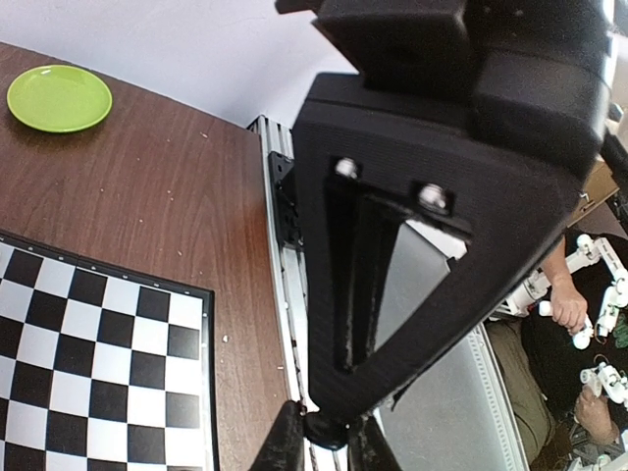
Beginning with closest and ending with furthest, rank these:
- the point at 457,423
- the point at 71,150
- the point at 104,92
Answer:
the point at 71,150 → the point at 104,92 → the point at 457,423

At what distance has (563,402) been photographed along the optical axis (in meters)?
0.731

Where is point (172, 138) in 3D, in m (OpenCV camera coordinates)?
(-0.218, -0.154, 0.428)

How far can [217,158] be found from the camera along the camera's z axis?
46.8cm

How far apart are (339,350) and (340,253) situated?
0.025 meters

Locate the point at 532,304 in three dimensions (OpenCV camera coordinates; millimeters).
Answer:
(661, 187, 893)

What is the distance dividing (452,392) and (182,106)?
67.1 cm

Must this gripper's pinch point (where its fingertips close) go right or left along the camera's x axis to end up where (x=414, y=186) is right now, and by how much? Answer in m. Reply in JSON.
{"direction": "right", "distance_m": 0.017}

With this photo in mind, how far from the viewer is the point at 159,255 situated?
1.057ft

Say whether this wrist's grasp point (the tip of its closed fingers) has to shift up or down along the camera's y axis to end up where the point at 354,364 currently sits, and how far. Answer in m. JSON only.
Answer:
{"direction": "up", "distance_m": 0.018}

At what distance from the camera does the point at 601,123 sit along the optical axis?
0.108 ft

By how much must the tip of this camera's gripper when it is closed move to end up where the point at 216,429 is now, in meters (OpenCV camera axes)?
(-0.093, 0.105, 0.152)

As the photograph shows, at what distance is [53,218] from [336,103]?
0.332 meters

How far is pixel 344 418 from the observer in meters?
0.079

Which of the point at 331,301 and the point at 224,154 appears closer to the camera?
the point at 331,301

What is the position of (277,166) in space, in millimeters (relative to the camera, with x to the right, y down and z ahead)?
(-75, -130, 530)

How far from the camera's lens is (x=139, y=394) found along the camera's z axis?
0.721ft

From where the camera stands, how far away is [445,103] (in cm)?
5.2

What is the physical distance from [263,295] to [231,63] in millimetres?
390

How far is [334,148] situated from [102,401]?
25.7cm

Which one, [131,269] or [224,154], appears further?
[224,154]

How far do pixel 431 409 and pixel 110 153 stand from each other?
575mm

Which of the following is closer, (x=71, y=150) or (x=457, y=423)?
(x=71, y=150)

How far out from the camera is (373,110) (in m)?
0.061

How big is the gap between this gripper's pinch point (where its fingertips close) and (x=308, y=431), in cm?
1.1

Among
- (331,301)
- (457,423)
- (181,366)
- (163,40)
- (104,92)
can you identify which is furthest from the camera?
(457,423)

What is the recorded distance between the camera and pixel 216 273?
0.359m
